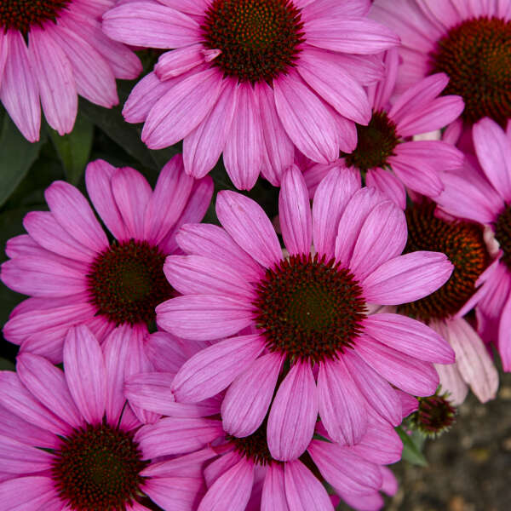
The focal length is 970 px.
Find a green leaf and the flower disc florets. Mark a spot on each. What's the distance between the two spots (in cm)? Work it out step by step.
Green leaf: pixel (74, 148), depth ≈ 32.1 cm
Flower disc florets: pixel (456, 252), depth ≈ 32.2 cm
Gap in the image plane ≈ 13.2 cm
Depth gap = 32.2 - 32.1 = 0.1 cm
Distance = sqrt(gap in the image plane^2 + depth gap^2) = sqrt(13.2^2 + 0.1^2) = 13.2 cm
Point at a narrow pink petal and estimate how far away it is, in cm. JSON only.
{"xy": [244, 140], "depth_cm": 28.8}
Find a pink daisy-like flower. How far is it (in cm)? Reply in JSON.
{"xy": [305, 312], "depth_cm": 28.5}
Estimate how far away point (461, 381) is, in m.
0.326
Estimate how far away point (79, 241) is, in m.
0.309
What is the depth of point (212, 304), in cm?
27.7
